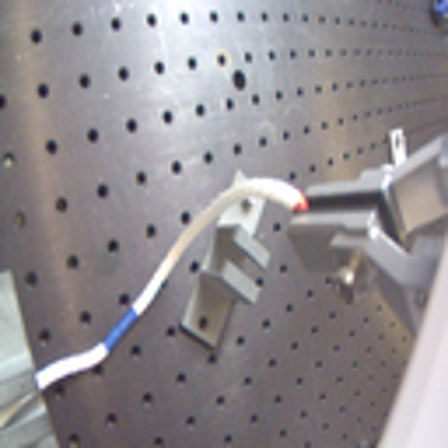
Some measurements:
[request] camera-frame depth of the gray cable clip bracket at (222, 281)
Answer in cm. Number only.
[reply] 21.9
